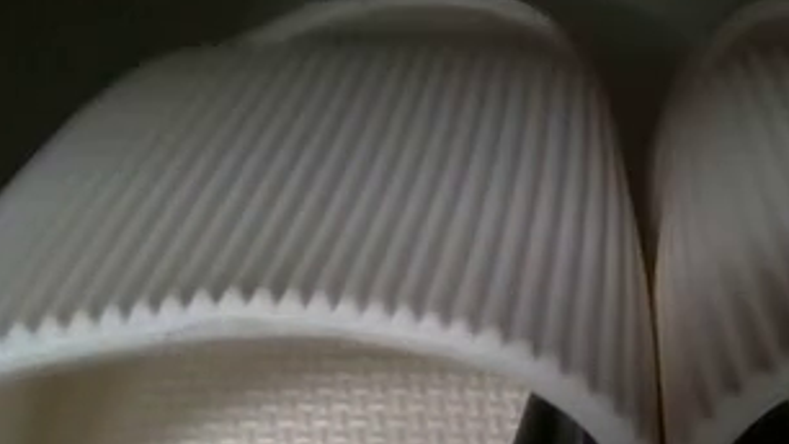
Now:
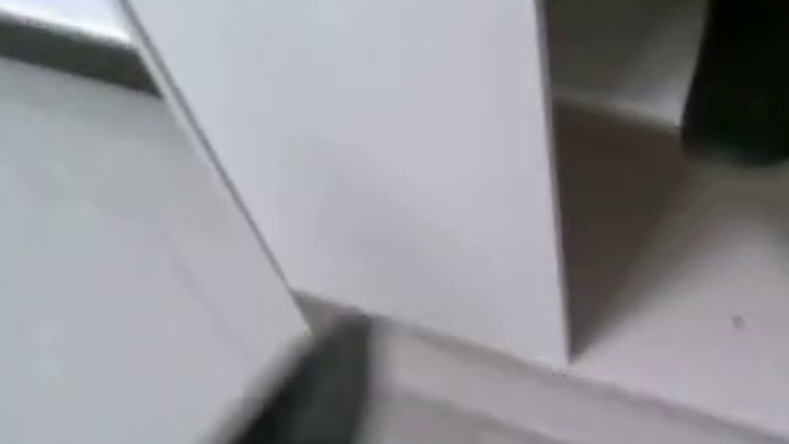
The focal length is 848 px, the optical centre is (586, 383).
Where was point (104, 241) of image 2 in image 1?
out of view
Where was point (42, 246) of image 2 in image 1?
out of view
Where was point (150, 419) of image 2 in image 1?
out of view
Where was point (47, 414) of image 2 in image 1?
out of view
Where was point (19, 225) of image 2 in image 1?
out of view
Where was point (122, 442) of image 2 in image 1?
out of view
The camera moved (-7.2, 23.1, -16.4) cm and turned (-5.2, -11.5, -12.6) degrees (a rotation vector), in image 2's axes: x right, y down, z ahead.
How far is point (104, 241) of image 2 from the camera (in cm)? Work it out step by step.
In image 1: out of view, so can't triangulate
Depth by eye ~ 94.7 cm
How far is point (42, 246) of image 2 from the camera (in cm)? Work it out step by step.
In image 1: out of view, so can't triangulate
Depth by eye ~ 95.9 cm
